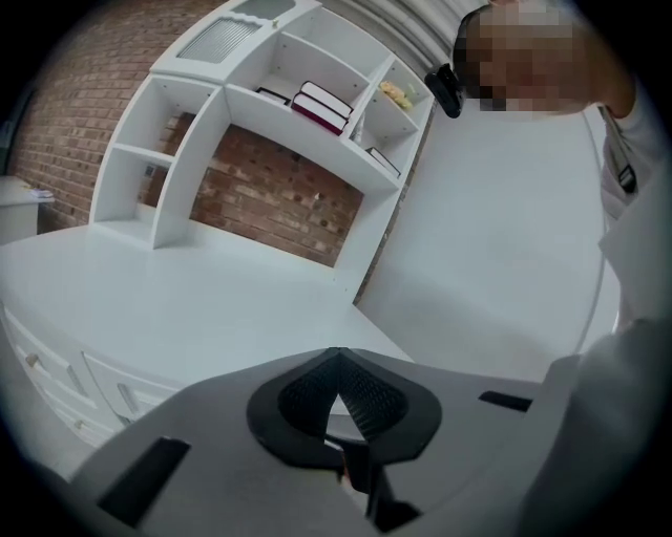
Could you tell me how far apart the brick wall at (274, 194) and the point at (297, 344) really are? No need to be exact.
Approx. 0.66 m.

Which of these is closer to the viewer: the brick wall at (274, 194) or the point at (408, 230)?
The brick wall at (274, 194).

Camera-to-point at (297, 344) range? No need to be exact.
Approx. 0.28 m.

How far is the point at (269, 307) from where the picture was taken? No need to be exact.
Approx. 0.36 m.

Give the depth of the point at (356, 258) relative to the camera. No need to be exact.
Approx. 0.70 m.

Judging from the image, how far is the point at (356, 258) from the point at (232, 142)? No need to be exact.
Approx. 0.77 m.

